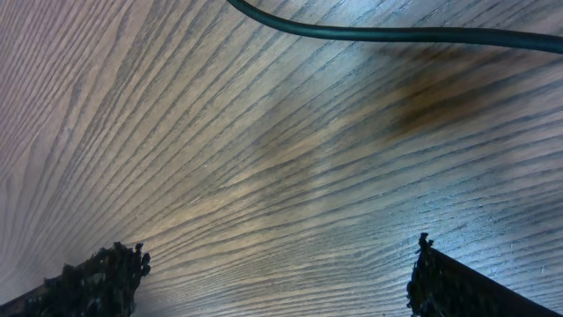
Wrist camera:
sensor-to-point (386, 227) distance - 15 centimetres
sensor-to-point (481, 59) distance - 11 centimetres
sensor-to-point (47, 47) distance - 21 centimetres
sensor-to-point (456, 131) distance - 12 centimetres
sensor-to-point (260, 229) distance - 19 centimetres
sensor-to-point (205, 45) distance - 16 centimetres
